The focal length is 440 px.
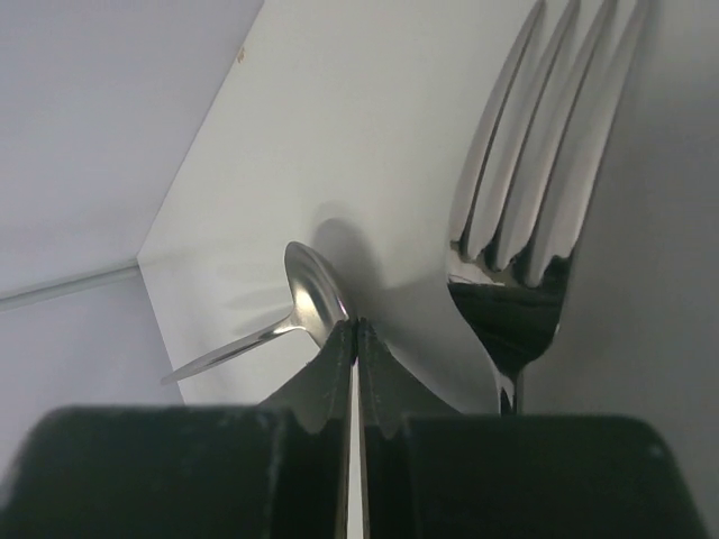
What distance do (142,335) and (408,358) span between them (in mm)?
822

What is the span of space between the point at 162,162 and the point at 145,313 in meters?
0.628

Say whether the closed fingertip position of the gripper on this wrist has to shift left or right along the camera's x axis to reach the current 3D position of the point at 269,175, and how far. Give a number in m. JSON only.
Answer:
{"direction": "left", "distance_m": 0.039}

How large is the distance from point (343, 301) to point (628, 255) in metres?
0.090

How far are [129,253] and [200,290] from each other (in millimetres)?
394

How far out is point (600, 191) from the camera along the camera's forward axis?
2.86 inches

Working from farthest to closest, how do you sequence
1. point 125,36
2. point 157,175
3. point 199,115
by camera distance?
point 157,175 → point 199,115 → point 125,36

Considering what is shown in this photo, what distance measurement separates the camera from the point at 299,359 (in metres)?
0.223

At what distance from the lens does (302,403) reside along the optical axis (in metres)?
0.079

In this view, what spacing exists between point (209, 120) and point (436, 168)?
17.5 centimetres

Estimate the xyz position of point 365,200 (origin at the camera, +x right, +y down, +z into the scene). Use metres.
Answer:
(0.002, -0.024, 0.139)

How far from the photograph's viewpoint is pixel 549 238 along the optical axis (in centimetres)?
7.6

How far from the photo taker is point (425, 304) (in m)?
0.128

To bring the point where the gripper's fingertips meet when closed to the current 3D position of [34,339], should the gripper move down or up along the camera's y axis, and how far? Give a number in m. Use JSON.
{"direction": "down", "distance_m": 0.093}

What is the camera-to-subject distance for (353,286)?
159 millimetres

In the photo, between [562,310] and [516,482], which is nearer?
[516,482]

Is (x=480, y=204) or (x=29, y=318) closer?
(x=480, y=204)

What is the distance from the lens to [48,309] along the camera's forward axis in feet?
2.499

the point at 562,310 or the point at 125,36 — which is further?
the point at 125,36

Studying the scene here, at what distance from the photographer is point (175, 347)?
2.210ft

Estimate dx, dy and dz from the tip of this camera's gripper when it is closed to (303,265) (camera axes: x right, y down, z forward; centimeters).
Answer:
(-1.9, -2.1, 0.5)

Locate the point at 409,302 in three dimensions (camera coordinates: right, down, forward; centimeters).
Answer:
(1.5, 0.8, 13.4)

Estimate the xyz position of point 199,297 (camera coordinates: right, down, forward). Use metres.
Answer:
(-0.149, 0.020, 0.404)

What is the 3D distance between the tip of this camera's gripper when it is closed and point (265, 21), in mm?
115

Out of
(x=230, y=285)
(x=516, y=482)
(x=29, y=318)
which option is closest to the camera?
(x=516, y=482)

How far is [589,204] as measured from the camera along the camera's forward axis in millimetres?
73

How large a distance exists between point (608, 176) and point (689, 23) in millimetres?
22
